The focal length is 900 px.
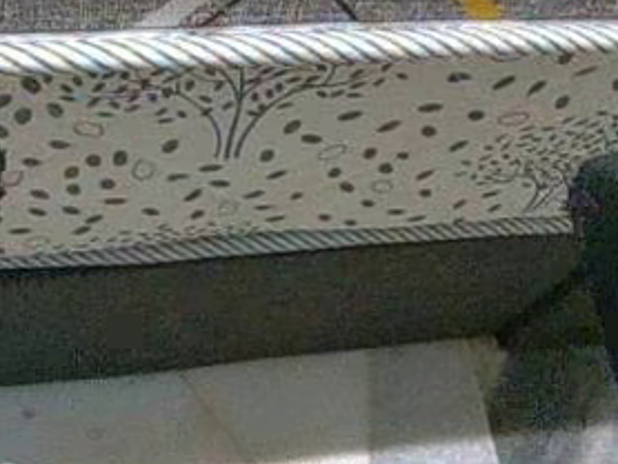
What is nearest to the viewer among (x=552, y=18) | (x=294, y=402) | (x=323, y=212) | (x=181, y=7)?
(x=181, y=7)

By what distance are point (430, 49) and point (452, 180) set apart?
0.326 ft

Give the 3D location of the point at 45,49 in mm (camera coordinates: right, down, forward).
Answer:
(-68, -47, 226)

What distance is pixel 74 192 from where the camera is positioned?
30.0 centimetres

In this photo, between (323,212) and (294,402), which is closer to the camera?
(323,212)

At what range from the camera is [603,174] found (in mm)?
102

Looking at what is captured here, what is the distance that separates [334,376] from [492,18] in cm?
37.1

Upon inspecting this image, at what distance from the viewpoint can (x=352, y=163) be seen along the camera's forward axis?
31.9cm

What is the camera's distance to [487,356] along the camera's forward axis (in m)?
0.636

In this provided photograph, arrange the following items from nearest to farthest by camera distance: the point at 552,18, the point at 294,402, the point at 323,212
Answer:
the point at 552,18
the point at 323,212
the point at 294,402

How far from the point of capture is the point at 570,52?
269 mm

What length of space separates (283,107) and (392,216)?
108 mm

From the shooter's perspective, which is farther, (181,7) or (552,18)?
(552,18)

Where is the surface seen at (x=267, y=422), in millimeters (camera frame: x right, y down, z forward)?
(-27, 116, 576)

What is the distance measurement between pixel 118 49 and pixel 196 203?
4.02 inches

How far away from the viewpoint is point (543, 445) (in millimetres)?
625

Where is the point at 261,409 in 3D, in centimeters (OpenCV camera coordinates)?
(-3.1, 10.9, 57.9)

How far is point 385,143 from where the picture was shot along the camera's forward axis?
0.309m

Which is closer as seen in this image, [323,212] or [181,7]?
[181,7]

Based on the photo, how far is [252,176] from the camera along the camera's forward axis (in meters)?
0.314

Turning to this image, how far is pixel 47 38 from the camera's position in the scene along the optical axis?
0.229m

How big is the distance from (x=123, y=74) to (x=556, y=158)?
0.176 metres

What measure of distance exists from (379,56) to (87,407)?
369mm
